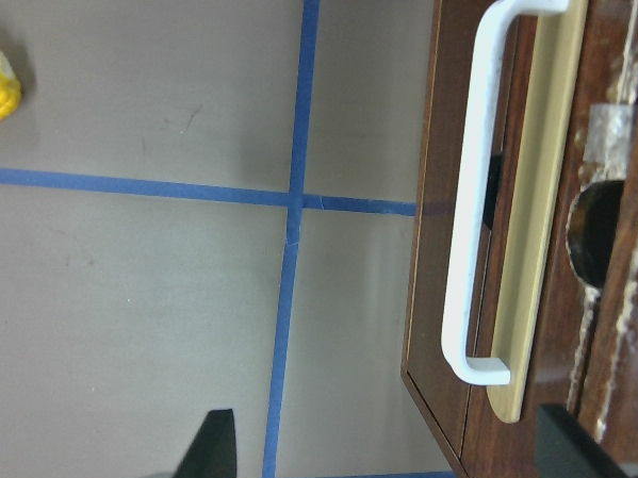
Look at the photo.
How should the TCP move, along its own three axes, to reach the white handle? right by 0.059 m; up by 0.143 m; forward by 0.040 m
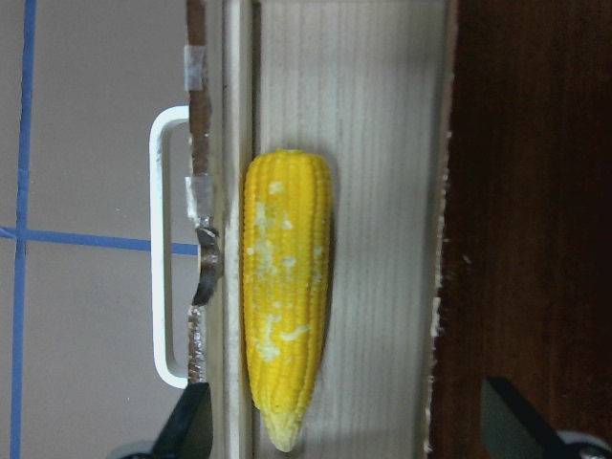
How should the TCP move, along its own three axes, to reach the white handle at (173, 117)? left by 0.089 m; up by 0.111 m; forward by 0.102 m
